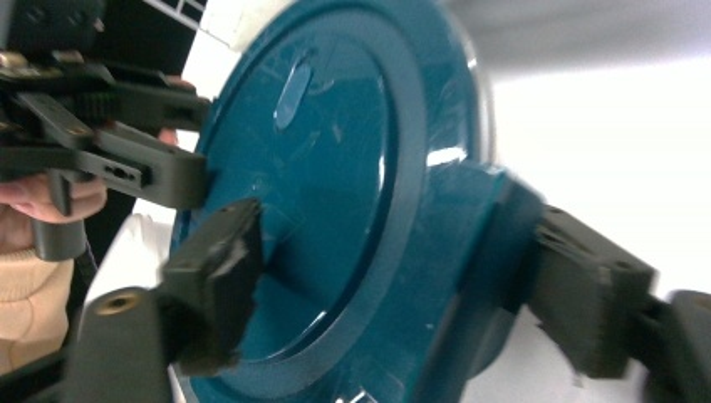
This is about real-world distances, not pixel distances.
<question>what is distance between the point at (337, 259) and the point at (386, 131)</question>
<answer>around 1.1 inches</answer>
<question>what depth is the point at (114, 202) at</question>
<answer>around 19.1 inches</answer>
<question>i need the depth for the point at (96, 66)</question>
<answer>around 7.6 inches</answer>
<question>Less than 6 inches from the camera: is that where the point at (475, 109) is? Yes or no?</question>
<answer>yes</answer>
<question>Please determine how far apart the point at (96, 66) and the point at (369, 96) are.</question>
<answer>around 7.4 inches</answer>
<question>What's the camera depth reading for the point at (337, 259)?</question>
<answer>around 3.0 inches</answer>
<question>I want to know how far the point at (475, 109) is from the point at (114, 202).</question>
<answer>around 21.4 inches</answer>
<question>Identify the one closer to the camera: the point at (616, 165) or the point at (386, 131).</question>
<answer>the point at (386, 131)</answer>
